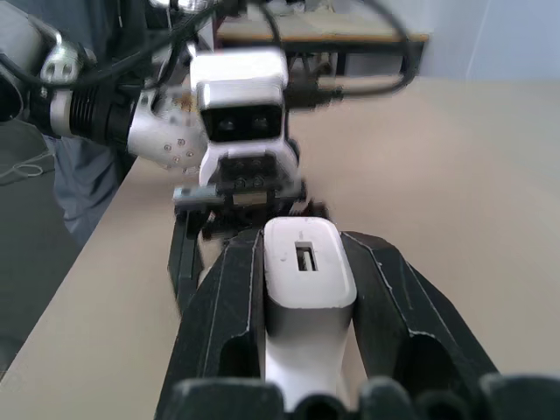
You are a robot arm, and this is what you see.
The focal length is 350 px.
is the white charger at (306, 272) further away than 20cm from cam No.
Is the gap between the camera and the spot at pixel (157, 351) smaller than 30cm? Yes.
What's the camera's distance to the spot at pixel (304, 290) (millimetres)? 81mm.
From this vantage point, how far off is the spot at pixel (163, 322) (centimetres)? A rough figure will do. 19cm.
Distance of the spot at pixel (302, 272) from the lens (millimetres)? 86mm.
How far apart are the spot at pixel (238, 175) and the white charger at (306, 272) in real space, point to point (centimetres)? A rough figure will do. 12cm.
